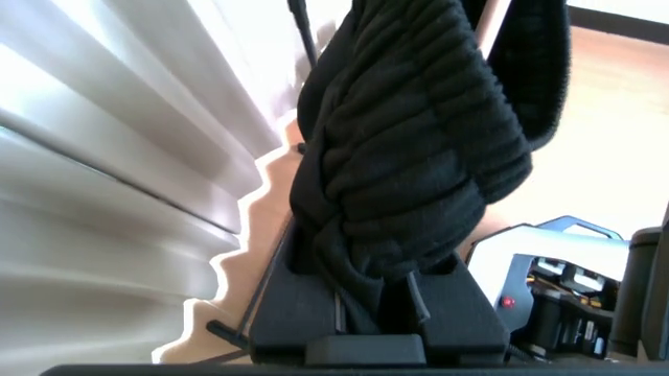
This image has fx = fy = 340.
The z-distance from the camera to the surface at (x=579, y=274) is 95.6 centimetres.
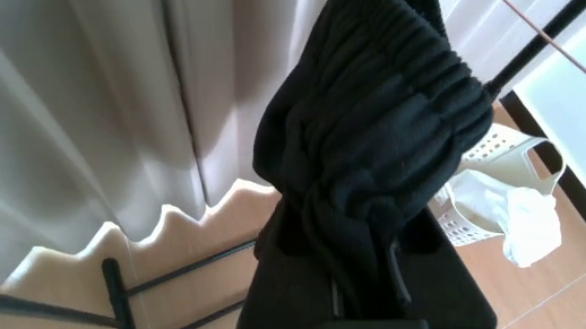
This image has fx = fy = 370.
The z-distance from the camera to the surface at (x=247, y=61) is 67.5 centimetres.
